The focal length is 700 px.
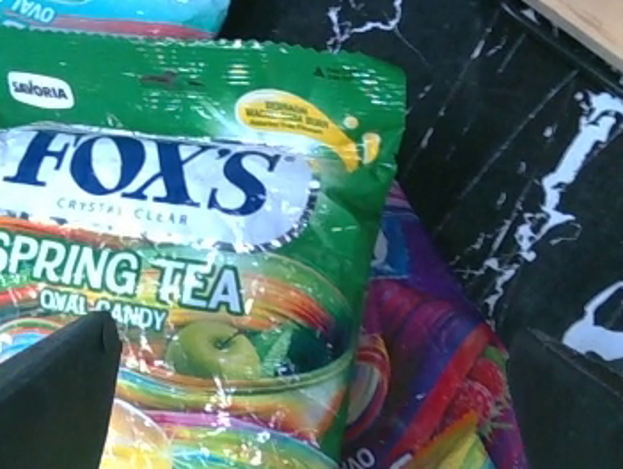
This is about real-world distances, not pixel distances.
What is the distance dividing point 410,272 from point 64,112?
0.107 metres

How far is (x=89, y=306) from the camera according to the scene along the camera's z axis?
176 millimetres

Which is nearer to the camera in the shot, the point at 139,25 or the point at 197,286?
the point at 197,286

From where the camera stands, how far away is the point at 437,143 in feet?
0.717

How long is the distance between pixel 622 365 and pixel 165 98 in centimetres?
15.2

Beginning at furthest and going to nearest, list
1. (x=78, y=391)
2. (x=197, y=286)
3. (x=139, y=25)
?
(x=139, y=25) → (x=197, y=286) → (x=78, y=391)

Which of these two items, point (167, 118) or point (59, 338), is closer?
point (59, 338)

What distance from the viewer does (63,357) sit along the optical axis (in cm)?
12.2

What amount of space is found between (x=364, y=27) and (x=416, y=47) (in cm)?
1.8

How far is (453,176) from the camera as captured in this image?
0.713 feet

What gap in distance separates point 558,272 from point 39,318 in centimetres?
14.9

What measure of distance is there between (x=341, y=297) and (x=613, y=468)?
8.2cm

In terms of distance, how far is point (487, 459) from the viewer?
16.0 cm

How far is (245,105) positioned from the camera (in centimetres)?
17.9

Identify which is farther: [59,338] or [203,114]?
[203,114]

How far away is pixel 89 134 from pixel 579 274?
0.486 feet

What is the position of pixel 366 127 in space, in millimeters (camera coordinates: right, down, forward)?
(13, -26, 171)

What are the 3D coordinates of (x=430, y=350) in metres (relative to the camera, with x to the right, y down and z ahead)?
(0.031, 0.030, 0.181)

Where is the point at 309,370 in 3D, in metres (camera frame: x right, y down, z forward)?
(0.000, 0.033, 0.166)

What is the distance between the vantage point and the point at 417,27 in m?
0.222

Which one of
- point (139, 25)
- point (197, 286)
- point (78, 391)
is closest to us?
point (78, 391)

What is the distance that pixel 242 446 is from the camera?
0.166 metres

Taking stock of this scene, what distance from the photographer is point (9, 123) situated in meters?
0.201
